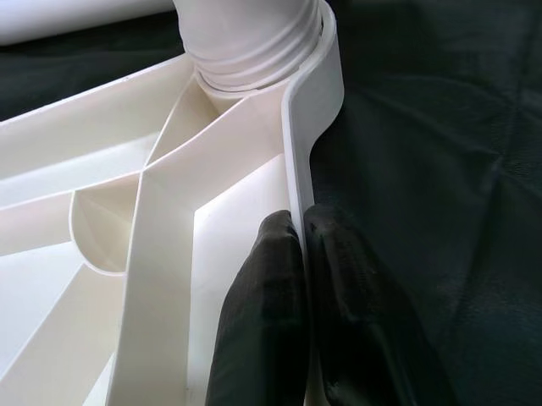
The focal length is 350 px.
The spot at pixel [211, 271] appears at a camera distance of 0.139m.
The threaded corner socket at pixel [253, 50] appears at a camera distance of 0.118m.
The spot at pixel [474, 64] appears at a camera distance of 0.149m.
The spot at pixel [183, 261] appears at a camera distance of 0.142m.
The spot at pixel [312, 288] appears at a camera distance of 0.075m.
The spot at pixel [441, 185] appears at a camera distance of 0.126m.
